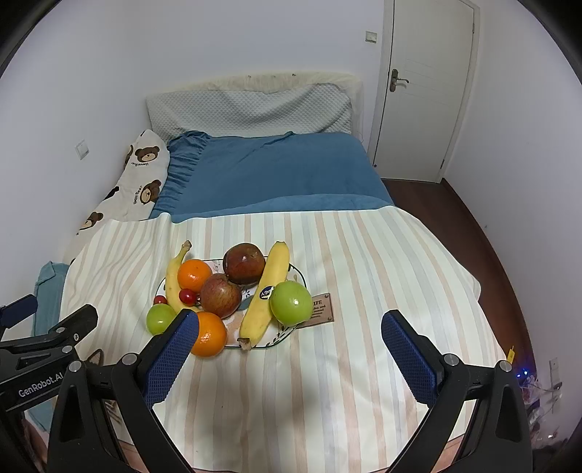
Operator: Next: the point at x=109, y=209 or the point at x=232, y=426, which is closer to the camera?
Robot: the point at x=232, y=426
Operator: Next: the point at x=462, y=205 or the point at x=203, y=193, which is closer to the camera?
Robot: the point at x=203, y=193
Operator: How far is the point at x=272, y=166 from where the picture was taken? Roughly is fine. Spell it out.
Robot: one thousand one hundred eight millimetres
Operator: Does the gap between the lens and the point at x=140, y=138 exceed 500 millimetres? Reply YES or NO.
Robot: YES
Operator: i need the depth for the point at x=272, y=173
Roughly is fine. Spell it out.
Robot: one thousand seventy-one millimetres
